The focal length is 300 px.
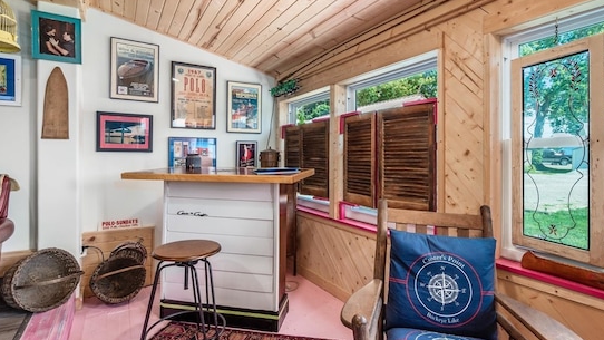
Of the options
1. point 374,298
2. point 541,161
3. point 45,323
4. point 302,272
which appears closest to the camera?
point 374,298

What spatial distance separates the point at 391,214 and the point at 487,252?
48 centimetres

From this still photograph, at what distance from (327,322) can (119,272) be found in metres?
1.77

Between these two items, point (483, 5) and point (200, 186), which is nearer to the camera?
point (483, 5)

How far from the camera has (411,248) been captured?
142 centimetres

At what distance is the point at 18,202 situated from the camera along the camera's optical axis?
242 cm

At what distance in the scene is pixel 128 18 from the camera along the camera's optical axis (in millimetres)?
2919

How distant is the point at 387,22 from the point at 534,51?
100 centimetres

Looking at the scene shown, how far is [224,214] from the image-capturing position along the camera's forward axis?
2.29 metres

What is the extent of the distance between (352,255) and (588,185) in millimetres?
1674

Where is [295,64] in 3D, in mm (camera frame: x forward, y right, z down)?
(3275, -60, -1173)

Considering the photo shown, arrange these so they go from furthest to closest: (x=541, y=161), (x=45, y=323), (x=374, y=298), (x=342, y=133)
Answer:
(x=342, y=133), (x=45, y=323), (x=541, y=161), (x=374, y=298)

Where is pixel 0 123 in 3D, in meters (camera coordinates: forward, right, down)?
(2.37, -2.28, -0.36)

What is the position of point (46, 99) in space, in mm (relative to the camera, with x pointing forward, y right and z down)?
(2422, -2000, -553)

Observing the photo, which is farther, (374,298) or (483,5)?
(483,5)

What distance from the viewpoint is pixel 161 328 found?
89.8 inches

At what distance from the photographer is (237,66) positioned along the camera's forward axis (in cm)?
352

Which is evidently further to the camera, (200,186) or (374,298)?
(200,186)

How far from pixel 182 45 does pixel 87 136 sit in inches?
51.2

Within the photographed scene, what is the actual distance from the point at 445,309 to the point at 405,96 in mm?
1569

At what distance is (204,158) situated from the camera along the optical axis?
11.1ft

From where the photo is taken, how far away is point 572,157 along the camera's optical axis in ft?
4.60

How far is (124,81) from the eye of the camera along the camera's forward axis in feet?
9.78
